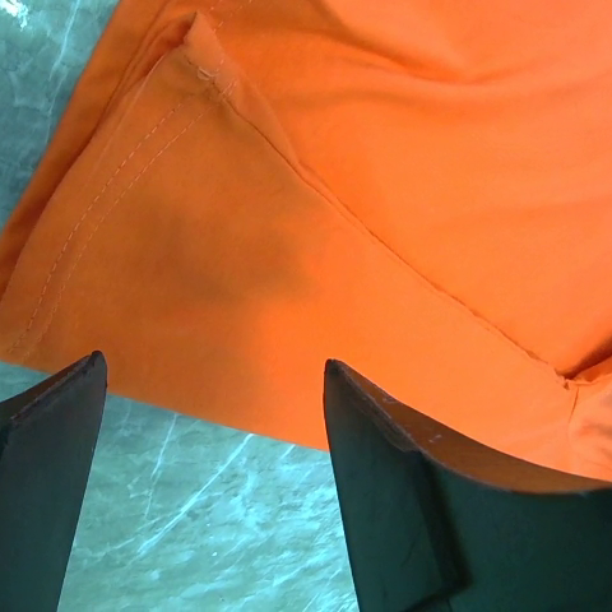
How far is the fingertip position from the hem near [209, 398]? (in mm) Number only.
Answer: 76
